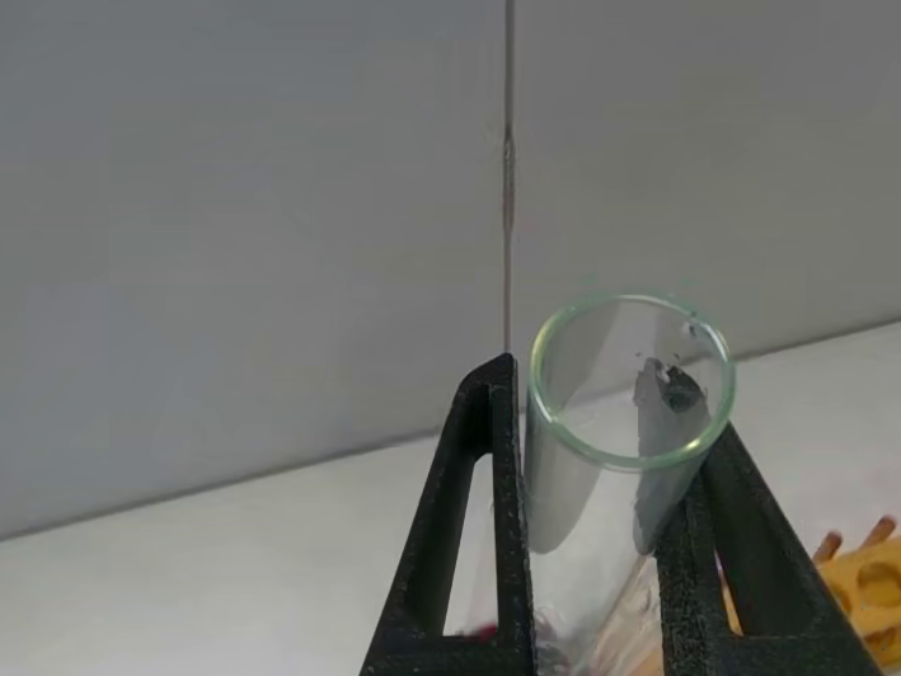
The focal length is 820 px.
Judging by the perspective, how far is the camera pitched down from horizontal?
46 degrees

